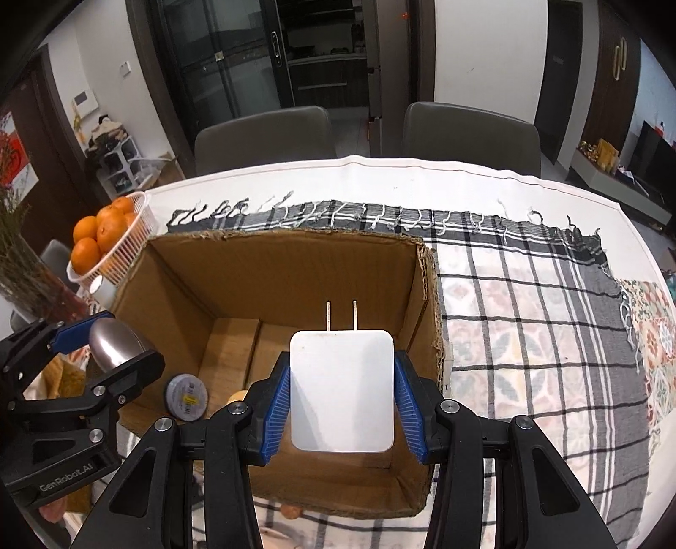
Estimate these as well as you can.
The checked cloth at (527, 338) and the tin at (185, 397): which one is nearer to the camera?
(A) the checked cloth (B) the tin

B

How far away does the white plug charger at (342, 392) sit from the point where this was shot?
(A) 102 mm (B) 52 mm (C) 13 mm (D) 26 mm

A

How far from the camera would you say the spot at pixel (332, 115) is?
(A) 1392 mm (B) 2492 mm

B

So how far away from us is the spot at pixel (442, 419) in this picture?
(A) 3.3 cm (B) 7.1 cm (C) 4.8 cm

B

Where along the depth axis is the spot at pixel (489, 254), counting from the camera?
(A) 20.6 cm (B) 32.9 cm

B

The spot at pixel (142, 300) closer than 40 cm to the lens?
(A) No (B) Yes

B

